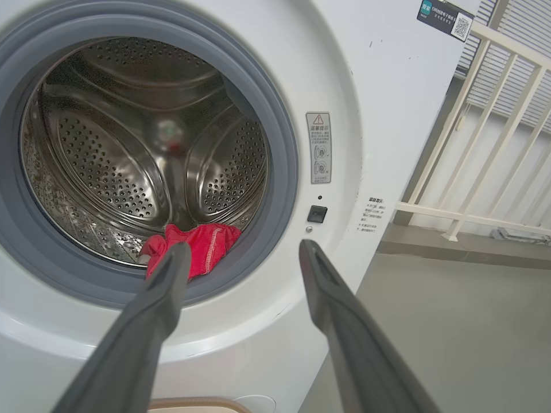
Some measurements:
Of the steel drum at pixel (116,143) and the surface at (496,263), the one in front from the camera's view is the steel drum at pixel (116,143).
From the lens, the surface at (446,391) is about 72 centimeters away.
The camera is separated from the surface at (111,100) by 52 centimeters.
The distance from the camera to the surface at (109,308) comes out to 32 centimeters.
Seen from the camera, the surface at (12,132) lies at a depth of 24 centimeters.
